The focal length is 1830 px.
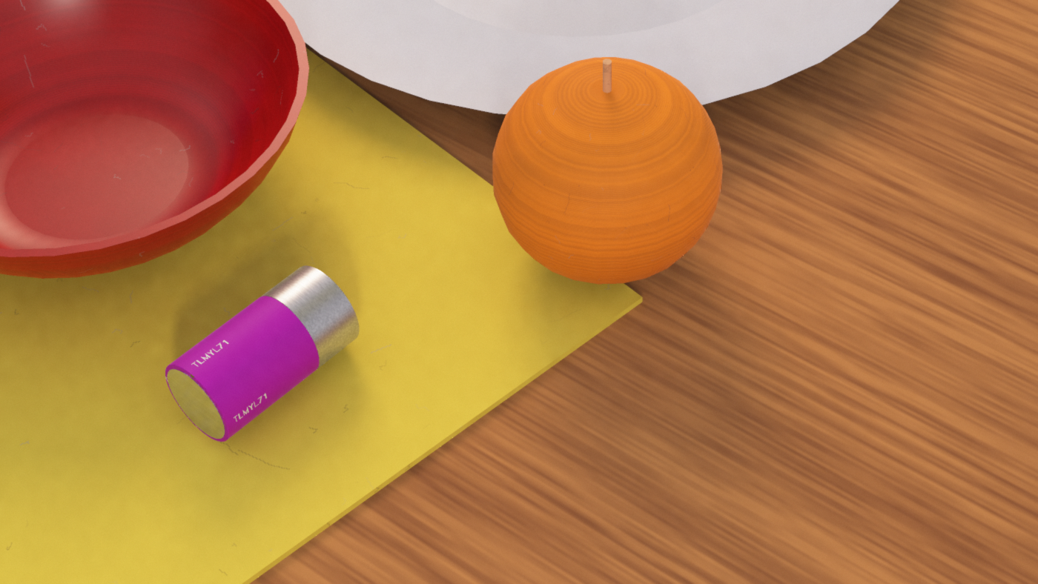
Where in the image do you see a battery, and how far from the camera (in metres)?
(262, 353), 0.499 metres

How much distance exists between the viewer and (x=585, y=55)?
0.603 m

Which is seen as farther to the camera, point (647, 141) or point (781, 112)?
point (781, 112)

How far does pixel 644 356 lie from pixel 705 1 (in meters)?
0.159

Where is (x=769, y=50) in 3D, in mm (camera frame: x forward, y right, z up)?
(596, 82, 79)

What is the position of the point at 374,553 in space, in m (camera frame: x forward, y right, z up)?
(0.483, -0.038, -0.069)

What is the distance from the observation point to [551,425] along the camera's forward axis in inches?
20.11

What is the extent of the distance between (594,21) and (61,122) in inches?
7.11

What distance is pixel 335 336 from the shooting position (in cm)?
51.3

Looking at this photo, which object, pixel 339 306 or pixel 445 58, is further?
pixel 445 58

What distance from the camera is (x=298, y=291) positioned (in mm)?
511

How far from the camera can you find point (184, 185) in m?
0.574

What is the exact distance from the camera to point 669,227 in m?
0.510

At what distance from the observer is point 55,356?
53.2 centimetres

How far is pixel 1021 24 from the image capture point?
0.625 metres

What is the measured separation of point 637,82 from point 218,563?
0.175 m

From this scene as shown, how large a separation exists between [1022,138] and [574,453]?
191 mm

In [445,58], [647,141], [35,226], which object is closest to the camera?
[647,141]
